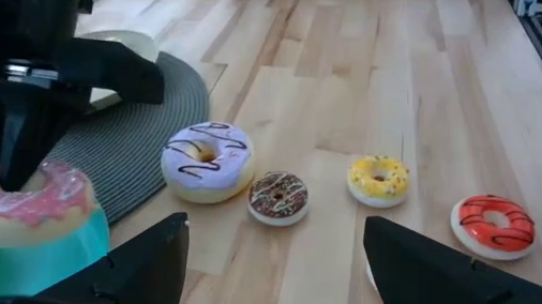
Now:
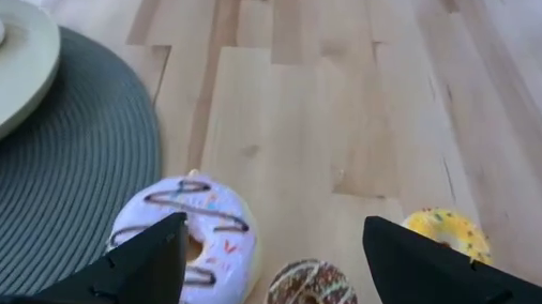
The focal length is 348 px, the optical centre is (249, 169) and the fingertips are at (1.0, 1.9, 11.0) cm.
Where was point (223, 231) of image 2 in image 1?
[231, 147]
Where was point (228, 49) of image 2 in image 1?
[265, 67]
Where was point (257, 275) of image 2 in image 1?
[249, 177]
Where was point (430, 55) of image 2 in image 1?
[412, 77]
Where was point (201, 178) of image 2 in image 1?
[225, 123]
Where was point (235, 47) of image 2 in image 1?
[270, 66]
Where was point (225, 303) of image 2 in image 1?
[223, 180]
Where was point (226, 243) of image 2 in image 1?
[230, 152]
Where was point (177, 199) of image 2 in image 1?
[207, 130]
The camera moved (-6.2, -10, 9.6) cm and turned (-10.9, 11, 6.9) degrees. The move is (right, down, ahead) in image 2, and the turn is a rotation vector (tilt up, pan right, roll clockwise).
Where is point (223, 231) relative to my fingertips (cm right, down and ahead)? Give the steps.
Match in image 1: (231, 147)
Lens distortion: small
Without the rotation = (231, 147) rotated by (10.9, -11, -6.9) degrees = (154, 84)
Shift in y = 84 − 231 = -147 px
Pixels from centre = 84 − 169 = -85 px
Depth = (focal length × move down − pixels from centre × move ahead) ÷ shift = (348 × (-10) − (-85) × 9.6) ÷ (-147) = (-3480 − (-816)) ÷ (-147) = -2664 ÷ (-147) = 18.1 cm
Right of the camera = (x − centre x) × depth ÷ focal length = (223 − 249) × 18.1 ÷ 348 = -1.4 cm
Down from the camera = (y − centre y) × depth ÷ focal length = (231 − 169) × 18.1 ÷ 348 = 3.2 cm
Offset = (right, down, depth) − fingertips = (-1.4, 3.2, 18.1) − (1.0, 1.9, 11.0) = (-2.4, 1.3, 7.1) cm
Between the fingers? no
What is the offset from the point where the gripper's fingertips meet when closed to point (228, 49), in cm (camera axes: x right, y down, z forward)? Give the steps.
Match in image 1: (265, 67)
Lens distortion: small
Without the rotation = (265, 67) rotated by (10.9, -11, -6.9) degrees = (178, -9)
Shift in y = -9 − 49 = -58 px
Pixels from centre = -9 − 169 = -178 px
Depth = (focal length × move down − pixels from centre × move ahead) ÷ shift = (348 × (-10) − (-178) × 9.6) ÷ (-58) = (-3480 − (-1708.8)) ÷ (-58) = -1771.2 ÷ (-58) = 30.5 cm
Right of the camera = (x − centre x) × depth ÷ focal length = (228 − 249) × 30.5 ÷ 348 = -1.8 cm
Down from the camera = (y − centre y) × depth ÷ focal length = (49 − 169) × 30.5 ÷ 348 = -10.5 cm
Offset = (right, down, depth) − fingertips = (-1.8, -10.5, 30.5) − (1.0, 1.9, 11.0) = (-2.8, -12.4, 19.5) cm
Between the fingers? no
